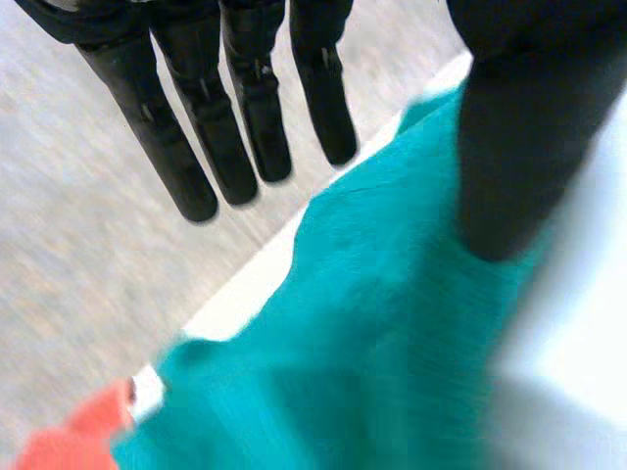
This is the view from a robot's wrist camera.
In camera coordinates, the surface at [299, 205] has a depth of 0.709 metres.
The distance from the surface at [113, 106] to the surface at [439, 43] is 0.708 metres.
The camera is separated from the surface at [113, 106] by 0.580 metres.
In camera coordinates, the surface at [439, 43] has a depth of 0.878 metres.
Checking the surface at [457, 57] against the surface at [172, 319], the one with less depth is the surface at [172, 319].
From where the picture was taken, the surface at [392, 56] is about 0.818 metres away.
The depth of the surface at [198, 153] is 0.639 metres.
